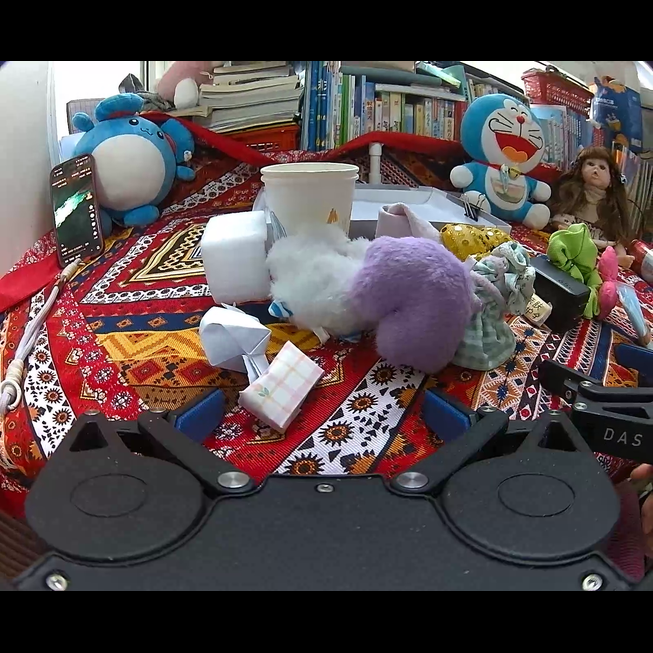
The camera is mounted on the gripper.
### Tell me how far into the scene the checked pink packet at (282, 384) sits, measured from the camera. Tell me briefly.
Close to 0.143 meters.

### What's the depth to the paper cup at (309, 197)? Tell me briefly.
0.199 meters or so.

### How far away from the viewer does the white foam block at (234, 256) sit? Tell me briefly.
It's about 0.199 meters away.

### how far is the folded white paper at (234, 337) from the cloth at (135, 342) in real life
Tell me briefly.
I'd say 0.093 meters.

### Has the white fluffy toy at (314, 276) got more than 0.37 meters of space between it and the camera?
no

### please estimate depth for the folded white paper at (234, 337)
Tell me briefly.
0.152 meters, roughly.

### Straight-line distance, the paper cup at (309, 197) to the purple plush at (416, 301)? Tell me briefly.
0.104 meters

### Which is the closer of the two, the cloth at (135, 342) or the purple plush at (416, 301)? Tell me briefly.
Going with the purple plush.

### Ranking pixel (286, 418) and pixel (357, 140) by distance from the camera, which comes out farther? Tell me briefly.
Pixel (357, 140), by depth.

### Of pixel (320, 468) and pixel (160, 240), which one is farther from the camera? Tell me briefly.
Pixel (160, 240).

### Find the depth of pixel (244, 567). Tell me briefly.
Somewhere near 0.036 meters.

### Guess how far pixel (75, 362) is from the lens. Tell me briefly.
Estimated at 0.166 meters.

